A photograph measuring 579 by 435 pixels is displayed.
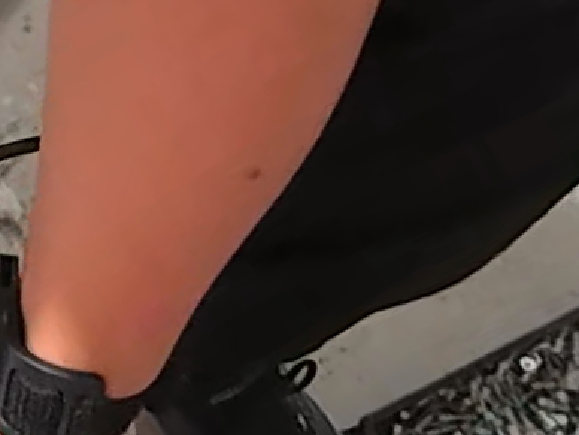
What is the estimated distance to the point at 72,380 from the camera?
0.261 metres

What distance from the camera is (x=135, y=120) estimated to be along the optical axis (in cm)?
22.3

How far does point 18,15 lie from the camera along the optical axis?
701 mm

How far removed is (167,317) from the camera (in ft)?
0.849

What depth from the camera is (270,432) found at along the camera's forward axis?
0.564 meters

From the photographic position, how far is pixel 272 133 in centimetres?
22.1

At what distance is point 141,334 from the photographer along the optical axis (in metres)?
0.259

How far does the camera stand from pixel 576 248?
0.729 m

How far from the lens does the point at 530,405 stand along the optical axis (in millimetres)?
664
